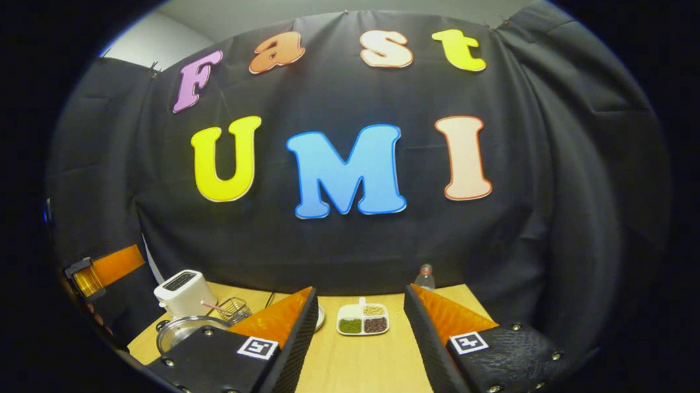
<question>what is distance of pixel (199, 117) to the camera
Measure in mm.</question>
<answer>Around 623 millimetres.</answer>
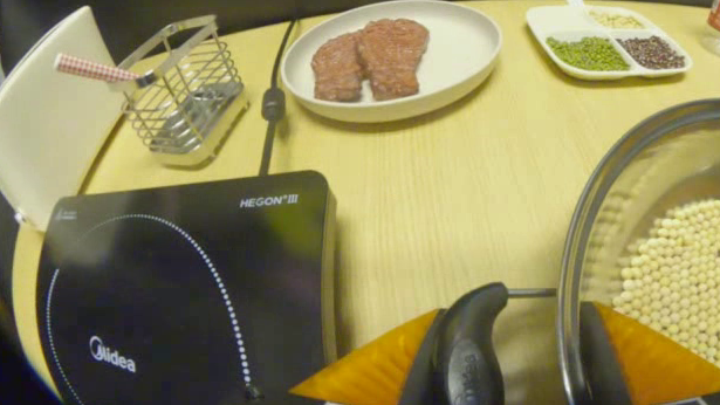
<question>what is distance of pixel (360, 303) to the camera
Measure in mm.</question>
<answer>Around 219 millimetres.</answer>
